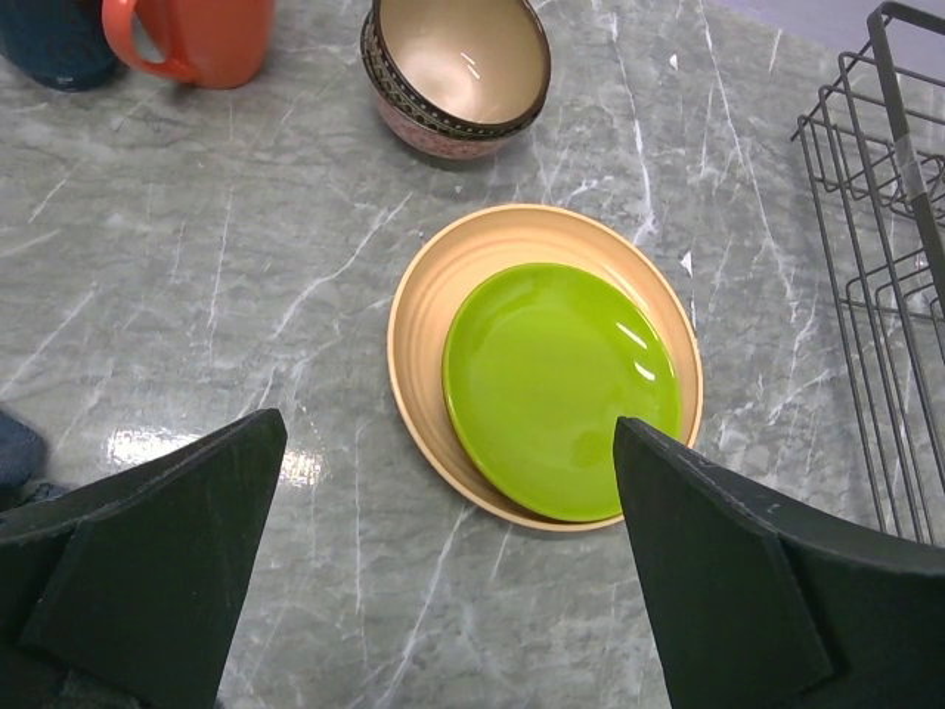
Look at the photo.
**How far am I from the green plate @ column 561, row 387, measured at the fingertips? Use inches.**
8.0

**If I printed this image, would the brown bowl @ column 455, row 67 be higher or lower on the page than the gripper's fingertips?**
higher

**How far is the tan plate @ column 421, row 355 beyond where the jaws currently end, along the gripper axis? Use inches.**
5.1

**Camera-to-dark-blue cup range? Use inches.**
11.7

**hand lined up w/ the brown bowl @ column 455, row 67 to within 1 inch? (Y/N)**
N

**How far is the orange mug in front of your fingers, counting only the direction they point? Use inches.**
9.9

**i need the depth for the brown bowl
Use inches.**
14.9

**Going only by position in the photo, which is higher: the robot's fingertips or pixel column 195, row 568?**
the robot's fingertips

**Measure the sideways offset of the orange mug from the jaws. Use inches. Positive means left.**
+5.5

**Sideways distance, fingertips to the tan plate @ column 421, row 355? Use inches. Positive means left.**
+0.9

